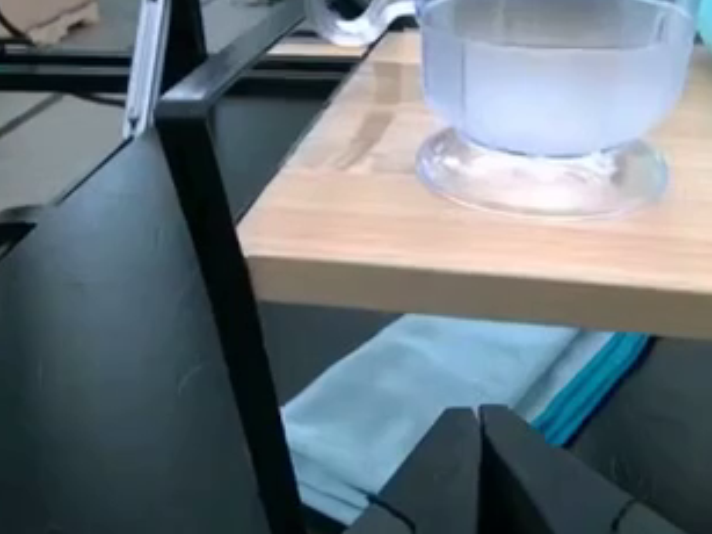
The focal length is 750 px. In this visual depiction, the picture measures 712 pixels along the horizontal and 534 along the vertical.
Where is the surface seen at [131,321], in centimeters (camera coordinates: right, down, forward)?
(-12.1, 3.0, 41.2)

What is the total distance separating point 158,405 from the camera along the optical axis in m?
0.354

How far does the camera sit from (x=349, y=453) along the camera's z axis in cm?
30.2

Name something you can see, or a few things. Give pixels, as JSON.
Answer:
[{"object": "glass mug", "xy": [548, 73]}]

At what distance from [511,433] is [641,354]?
0.312 meters

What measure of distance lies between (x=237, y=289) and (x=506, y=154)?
74mm

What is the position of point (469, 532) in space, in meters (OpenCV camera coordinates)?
(0.010, 0.024, 0.066)

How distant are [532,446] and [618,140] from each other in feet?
0.377

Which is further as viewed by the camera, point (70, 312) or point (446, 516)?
point (70, 312)

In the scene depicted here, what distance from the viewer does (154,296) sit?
433 millimetres

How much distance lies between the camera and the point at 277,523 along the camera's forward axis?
19.7cm

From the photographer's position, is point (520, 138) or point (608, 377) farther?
point (608, 377)

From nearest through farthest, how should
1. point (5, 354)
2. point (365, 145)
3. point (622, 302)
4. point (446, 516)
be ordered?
point (446, 516), point (622, 302), point (365, 145), point (5, 354)

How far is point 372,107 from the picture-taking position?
247 mm

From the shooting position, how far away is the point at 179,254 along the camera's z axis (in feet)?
1.555

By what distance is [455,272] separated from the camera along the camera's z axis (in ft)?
0.524

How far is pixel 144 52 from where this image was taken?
0.687m

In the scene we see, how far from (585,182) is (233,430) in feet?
0.704
